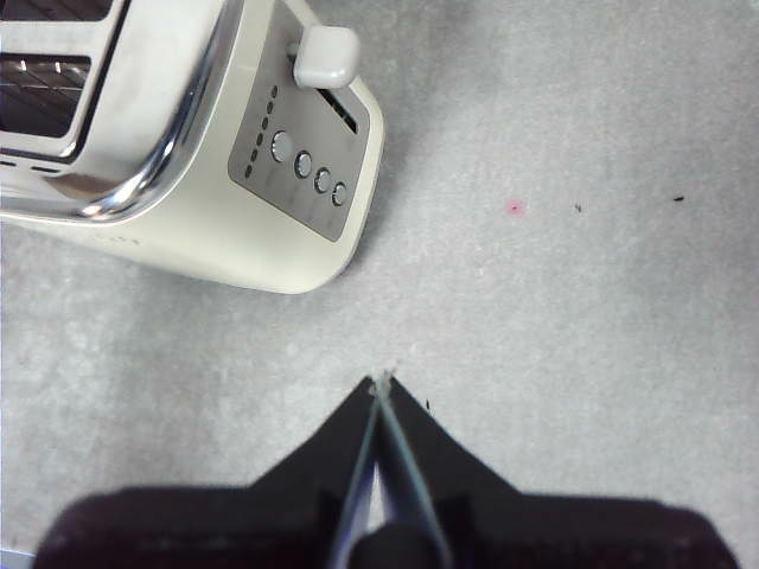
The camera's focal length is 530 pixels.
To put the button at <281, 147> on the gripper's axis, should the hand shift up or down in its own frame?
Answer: up
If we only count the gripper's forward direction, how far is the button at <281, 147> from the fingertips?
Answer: around 14.2 cm
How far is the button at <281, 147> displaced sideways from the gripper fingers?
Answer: left by 5.0 cm
